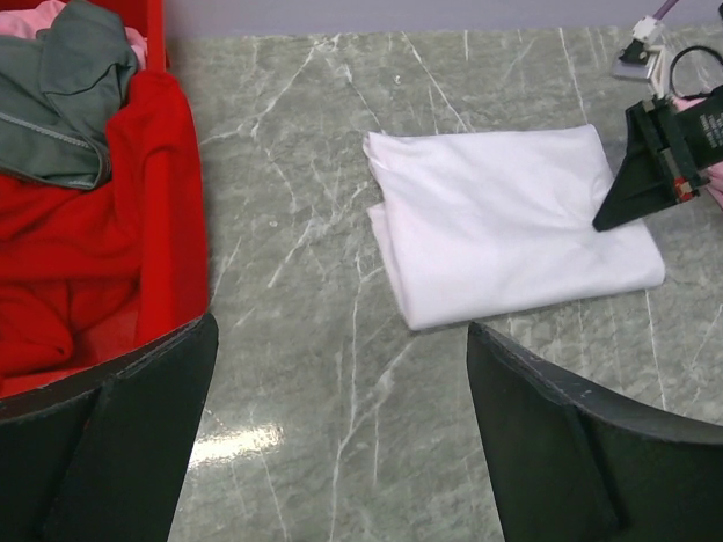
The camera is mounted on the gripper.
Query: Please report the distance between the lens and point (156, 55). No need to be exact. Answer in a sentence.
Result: Point (156, 55) sits about 16 in away.
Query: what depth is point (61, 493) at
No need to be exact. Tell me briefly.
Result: About 3 in.
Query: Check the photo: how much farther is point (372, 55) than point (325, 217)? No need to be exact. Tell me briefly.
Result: 5 in farther.
